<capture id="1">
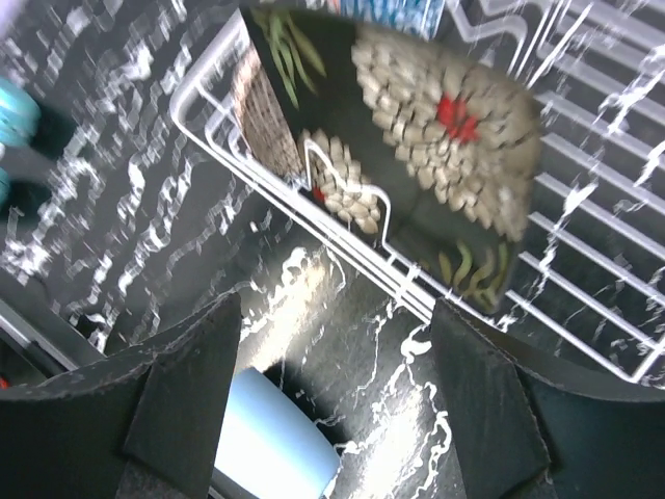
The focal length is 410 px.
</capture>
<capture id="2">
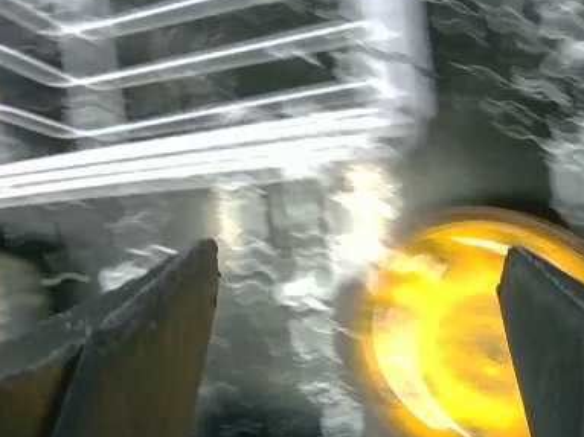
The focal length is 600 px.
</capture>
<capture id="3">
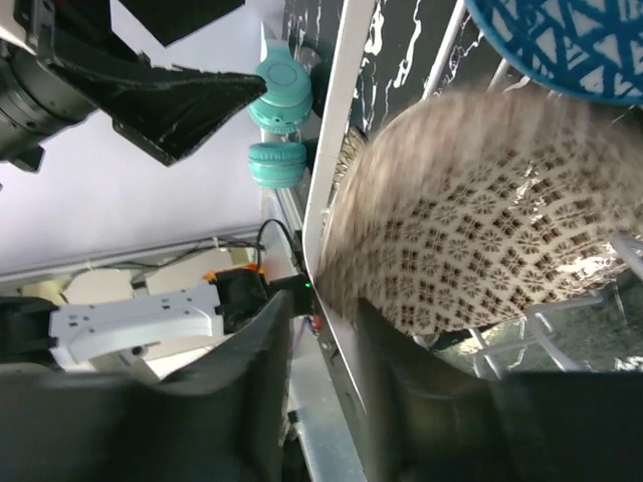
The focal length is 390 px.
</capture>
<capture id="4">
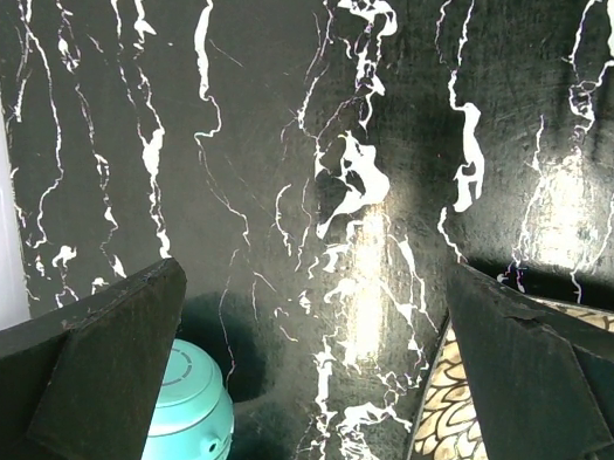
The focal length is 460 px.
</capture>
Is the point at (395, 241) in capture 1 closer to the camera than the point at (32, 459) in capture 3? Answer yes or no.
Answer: No
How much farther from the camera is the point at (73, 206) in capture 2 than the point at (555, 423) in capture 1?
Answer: 36.5 cm
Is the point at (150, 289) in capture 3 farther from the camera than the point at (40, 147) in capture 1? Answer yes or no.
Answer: Yes
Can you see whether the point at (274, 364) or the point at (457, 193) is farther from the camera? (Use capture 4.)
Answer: The point at (274, 364)
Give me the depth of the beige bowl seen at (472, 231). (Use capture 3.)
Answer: 16.5 cm
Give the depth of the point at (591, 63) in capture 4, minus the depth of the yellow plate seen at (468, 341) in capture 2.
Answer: -11.9 cm
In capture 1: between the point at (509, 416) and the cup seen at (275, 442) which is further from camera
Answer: The cup seen at (275, 442)
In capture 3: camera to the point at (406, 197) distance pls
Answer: 14.8 cm
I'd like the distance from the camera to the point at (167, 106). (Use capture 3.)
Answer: 23.9 cm
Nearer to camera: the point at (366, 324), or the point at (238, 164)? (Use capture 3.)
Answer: The point at (366, 324)
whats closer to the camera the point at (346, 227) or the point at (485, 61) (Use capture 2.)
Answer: The point at (485, 61)
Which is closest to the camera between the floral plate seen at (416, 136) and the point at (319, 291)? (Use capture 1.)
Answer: The floral plate seen at (416, 136)
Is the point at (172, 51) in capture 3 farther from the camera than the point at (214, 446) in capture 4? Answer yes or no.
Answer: Yes
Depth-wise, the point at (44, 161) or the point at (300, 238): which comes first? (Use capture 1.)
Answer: The point at (300, 238)
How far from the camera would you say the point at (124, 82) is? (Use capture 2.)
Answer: 38.8 cm
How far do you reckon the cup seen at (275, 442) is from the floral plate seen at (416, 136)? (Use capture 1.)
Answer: 23.7 cm
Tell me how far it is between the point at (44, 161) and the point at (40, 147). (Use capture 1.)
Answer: 2.2 cm
